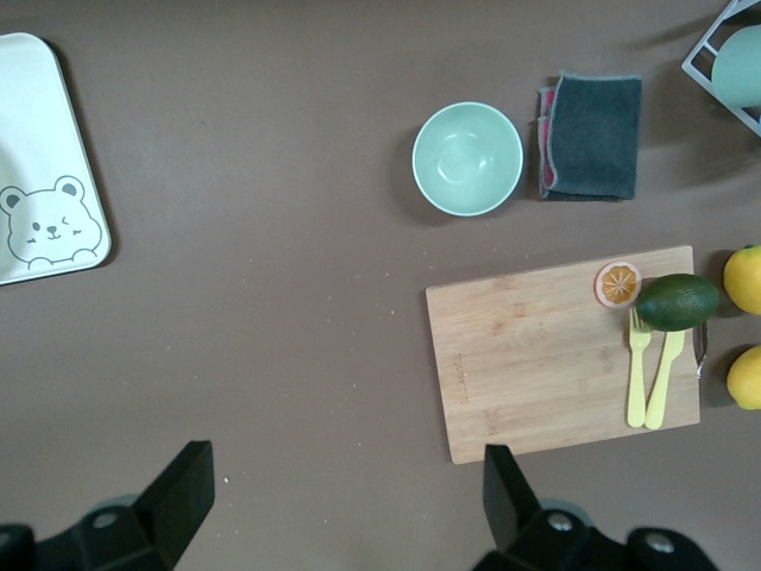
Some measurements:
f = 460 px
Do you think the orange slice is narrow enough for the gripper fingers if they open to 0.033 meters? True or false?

false

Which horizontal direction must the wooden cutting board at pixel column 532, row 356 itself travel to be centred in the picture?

left

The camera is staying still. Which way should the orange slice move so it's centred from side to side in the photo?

left

